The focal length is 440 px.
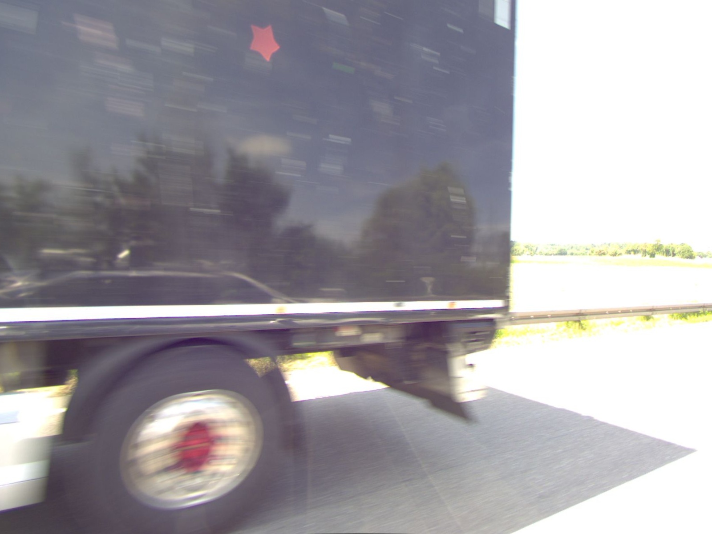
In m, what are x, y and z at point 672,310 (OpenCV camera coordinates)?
(10.52, 1.41, 14.38)

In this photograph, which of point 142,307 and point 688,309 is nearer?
point 142,307

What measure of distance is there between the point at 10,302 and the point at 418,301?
225 centimetres

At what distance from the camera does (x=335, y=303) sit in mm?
2722

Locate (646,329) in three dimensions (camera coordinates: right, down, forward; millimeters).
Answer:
(7582, 1563, 11288)

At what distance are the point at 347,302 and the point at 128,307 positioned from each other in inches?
48.3

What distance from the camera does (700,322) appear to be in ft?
42.8

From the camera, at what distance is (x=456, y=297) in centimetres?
327

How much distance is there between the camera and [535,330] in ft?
13.4

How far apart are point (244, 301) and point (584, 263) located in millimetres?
3038

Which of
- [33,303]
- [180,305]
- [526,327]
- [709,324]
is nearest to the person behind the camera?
[33,303]

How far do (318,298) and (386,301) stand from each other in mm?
497

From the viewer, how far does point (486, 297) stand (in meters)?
3.44

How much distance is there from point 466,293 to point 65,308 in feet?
7.88

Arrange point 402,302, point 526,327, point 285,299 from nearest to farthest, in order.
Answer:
point 285,299 < point 402,302 < point 526,327

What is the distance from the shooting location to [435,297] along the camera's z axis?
314 cm

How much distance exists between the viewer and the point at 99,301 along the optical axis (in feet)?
6.81

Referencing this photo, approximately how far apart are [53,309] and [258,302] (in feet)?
3.08

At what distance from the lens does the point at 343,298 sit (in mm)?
2745

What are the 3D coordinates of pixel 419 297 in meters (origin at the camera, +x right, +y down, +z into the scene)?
(0.45, 0.21, 3.08)

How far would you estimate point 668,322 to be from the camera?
12.8 meters

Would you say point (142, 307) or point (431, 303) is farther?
point (431, 303)

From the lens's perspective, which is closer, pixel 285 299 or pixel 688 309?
pixel 285 299
